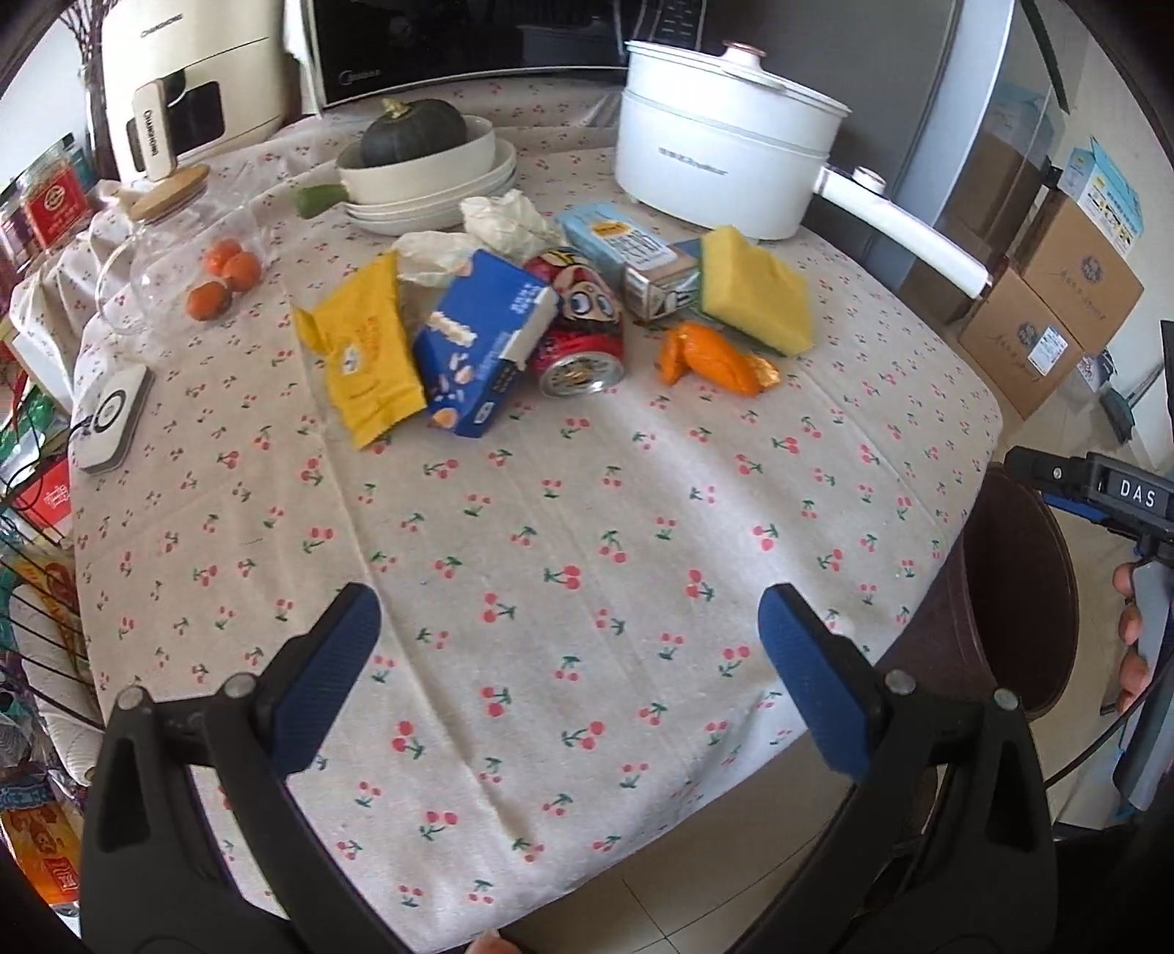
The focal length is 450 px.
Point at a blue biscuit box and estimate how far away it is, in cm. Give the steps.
Position in the image: (478, 339)
Edges: (431, 418), (520, 268)
Size in the image = √((520 - 431)² + (418 - 268)²) = 174 px
True size ≈ 9.0 cm
Distance = focal length · true size / size in the image = 450 · 9.0 / 174 = 23.3 cm
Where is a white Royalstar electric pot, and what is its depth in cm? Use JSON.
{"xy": [723, 140], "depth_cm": 29.7}
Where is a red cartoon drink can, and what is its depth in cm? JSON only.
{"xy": [577, 356], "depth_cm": 22.7}
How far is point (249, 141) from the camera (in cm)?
31.5
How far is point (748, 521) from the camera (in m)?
0.218
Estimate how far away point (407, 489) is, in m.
0.225
